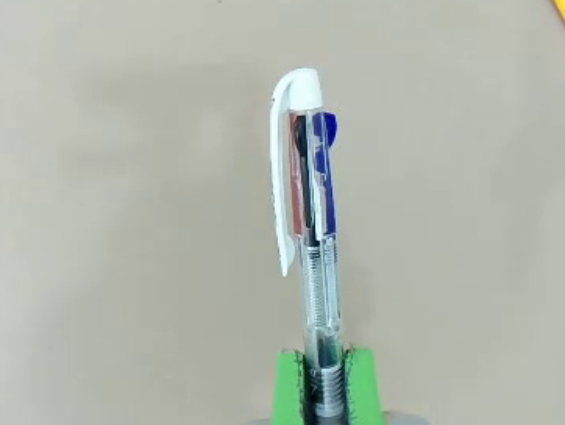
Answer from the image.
Question: Is point (113, 182) out past 40 centimeters from the camera?
Answer: No.

Question: What's the range from the camera to point (25, 241), in centimetres? Number only.
Answer: 26.4

Question: How far from the camera would you say point (501, 200) is, in centimetres? Number only.
Answer: 25.0

Question: Tell me how far into the scene point (46, 399) sits, measured from the camera. Use centimetres. Number only.
Answer: 28.3

Question: Give the depth of point (528, 311) relative to the camera. Use centimetres. Number only.
Answer: 26.1

Question: Point (11, 82) — depth, in centimetres? Number only.
Answer: 24.7

Question: What's the depth to point (540, 174), in centimetres? Number only.
Answer: 24.7

